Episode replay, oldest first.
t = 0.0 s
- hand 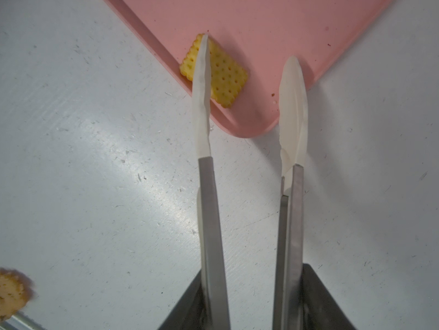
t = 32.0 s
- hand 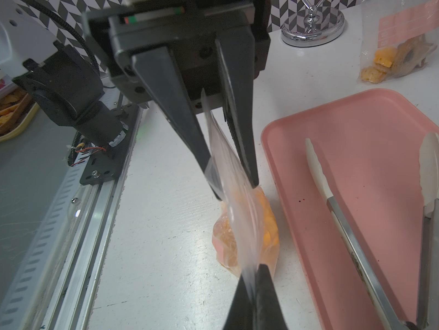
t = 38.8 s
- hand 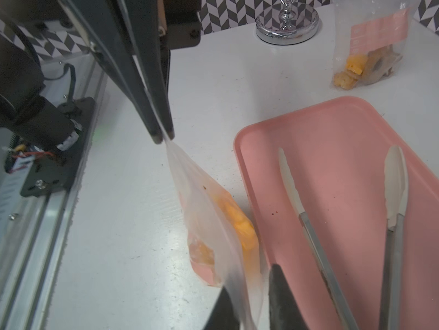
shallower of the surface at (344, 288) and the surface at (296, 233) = surface at (344, 288)
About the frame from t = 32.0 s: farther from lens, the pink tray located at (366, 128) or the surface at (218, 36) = pink tray located at (366, 128)
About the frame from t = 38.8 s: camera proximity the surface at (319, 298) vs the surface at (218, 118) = surface at (319, 298)
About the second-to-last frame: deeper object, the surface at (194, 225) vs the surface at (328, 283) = surface at (194, 225)
